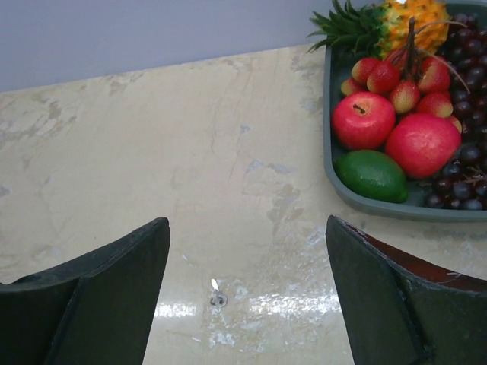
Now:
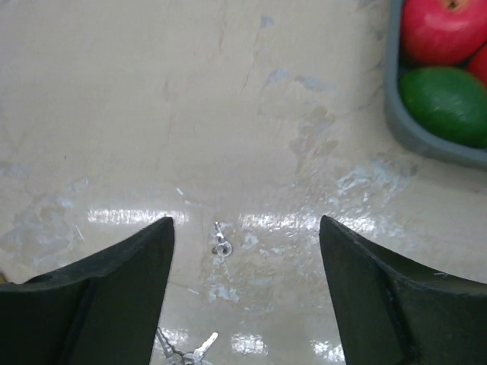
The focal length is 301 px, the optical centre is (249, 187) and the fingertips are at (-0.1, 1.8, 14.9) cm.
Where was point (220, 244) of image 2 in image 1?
[217, 296]
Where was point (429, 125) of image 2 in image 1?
[359, 190]
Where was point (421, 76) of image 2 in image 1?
[349, 157]
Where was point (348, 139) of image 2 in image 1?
[311, 206]
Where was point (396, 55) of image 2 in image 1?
[330, 145]
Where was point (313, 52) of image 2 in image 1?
[279, 146]
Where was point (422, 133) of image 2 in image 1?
[354, 195]
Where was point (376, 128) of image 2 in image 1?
[330, 197]
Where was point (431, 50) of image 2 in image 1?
[355, 140]
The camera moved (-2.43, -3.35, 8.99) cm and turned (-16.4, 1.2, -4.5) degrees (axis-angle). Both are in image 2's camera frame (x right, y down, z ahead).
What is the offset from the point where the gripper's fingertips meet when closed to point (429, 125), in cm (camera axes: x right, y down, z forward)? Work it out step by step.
In image 1: (359, 190)
Lens distortion: small
Without the rotation = (359, 190) rotated by (16.4, -1.2, 4.5) degrees = (358, 111)
Disparity in x = 358 - 429 = -71 px
Pixels from centre = 358 - 249 = 109 px
Depth = (focal length × move right - pixels from centre × move ahead) / disparity = (301 × (-2.43) - 109 × 8.99) / (-71) = (-731.43 - 979.91) / (-71) = -1711.34 / (-71) = 24.1 cm
Right of the camera ≈ 14.6 cm
Down from the camera ≈ -5.0 cm
Offset = (right, down, depth) - fingertips = (14.6, -5.0, 24.1) - (-0.1, 1.8, 14.9) = (14.7, -6.8, 9.2) cm
Between the fingers? no
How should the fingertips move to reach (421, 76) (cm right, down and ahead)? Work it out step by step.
In image 1: (349, 157)
Lens distortion: small
Without the rotation = (349, 157) rotated by (16.4, -1.2, 4.5) degrees = (354, 74)
Disparity in x = 354 - 421 = -67 px
Pixels from centre = 354 - 249 = 105 px
Depth = (focal length × move right - pixels from centre × move ahead) / disparity = (301 × (-2.43) - 105 × 8.99) / (-67) = (-731.43 - 943.95) / (-67) = -1675.38 / (-67) = 25.0 cm
Right of the camera ≈ 14.5 cm
Down from the camera ≈ -9.4 cm
Offset = (right, down, depth) - fingertips = (14.5, -9.4, 25.0) - (-0.1, 1.8, 14.9) = (14.6, -11.2, 10.1) cm
Between the fingers? no
